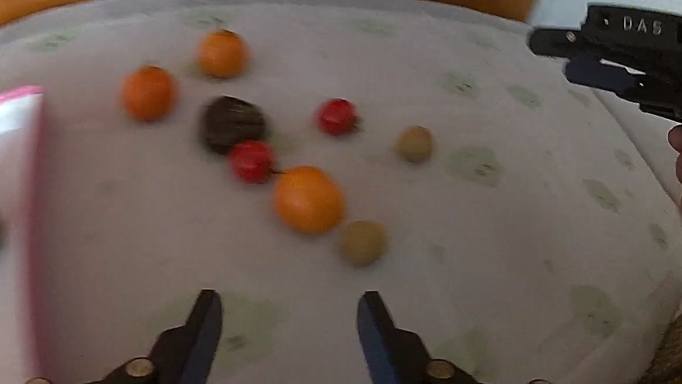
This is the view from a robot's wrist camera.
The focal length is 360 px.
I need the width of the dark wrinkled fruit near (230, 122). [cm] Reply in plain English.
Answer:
In reality, the dark wrinkled fruit near (230, 122) is 4.1 centimetres wide.
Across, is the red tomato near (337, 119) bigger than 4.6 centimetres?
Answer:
no
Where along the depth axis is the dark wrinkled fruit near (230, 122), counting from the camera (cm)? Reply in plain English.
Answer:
The distance from the camera to the dark wrinkled fruit near (230, 122) is 21.5 centimetres.
